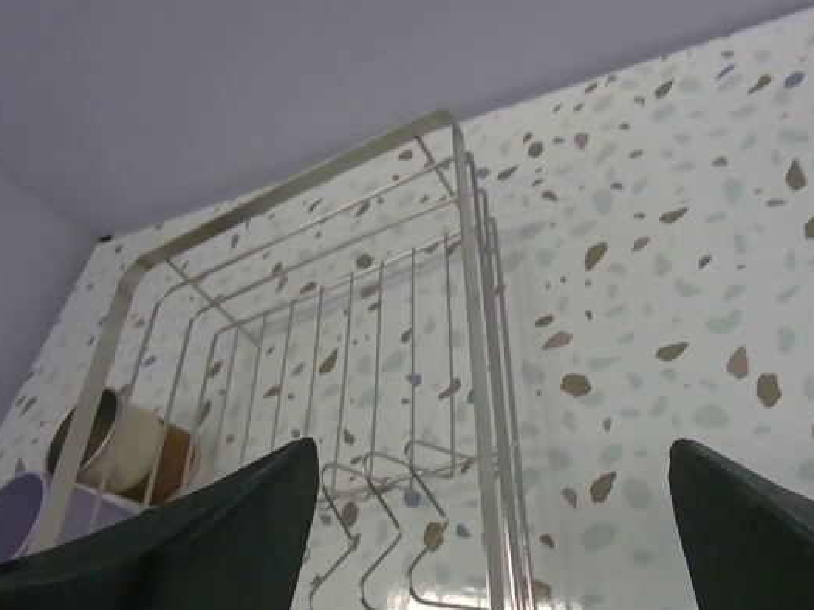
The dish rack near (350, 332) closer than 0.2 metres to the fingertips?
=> no
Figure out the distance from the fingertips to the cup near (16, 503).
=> ~44.6 centimetres
